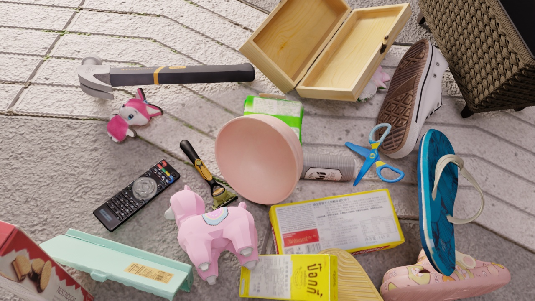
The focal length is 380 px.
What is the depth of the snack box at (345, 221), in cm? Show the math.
Opposite edges: (273, 235), (397, 217)
Actual size across the line of sight: about 20.1 cm
Size in pixels = sqrt((397 - 273)^2 + (235 - 217)^2) = 125 px
Depth = focal length * actual size / size in pixels = 380 * 20.1 / 125 = 61.1 cm
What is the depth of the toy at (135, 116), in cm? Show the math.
Opposite edges: (114, 141), (153, 104)
Actual size across the line of sight: about 9.5 cm
Size in pixels = sqrt((153 - 114)^2 + (141 - 104)^2) = 54 px
Depth = focal length * actual size / size in pixels = 380 * 9.5 / 54 = 66.9 cm
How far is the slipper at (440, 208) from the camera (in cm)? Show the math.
Opposite edges: (441, 131), (446, 275)
Actual size across the line of sight: about 22.1 cm
Size in pixels = sqrt((446 - 441)^2 + (275 - 131)^2) = 144 px
Depth = focal length * actual size / size in pixels = 380 * 22.1 / 144 = 58.3 cm
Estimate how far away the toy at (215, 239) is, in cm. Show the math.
Opposite edges: (170, 197), (215, 283)
Actual size across the line of sight: about 14.3 cm
Size in pixels = sqrt((215 - 170)^2 + (283 - 197)^2) = 97 px
Depth = focal length * actual size / size in pixels = 380 * 14.3 / 97 = 56.0 cm
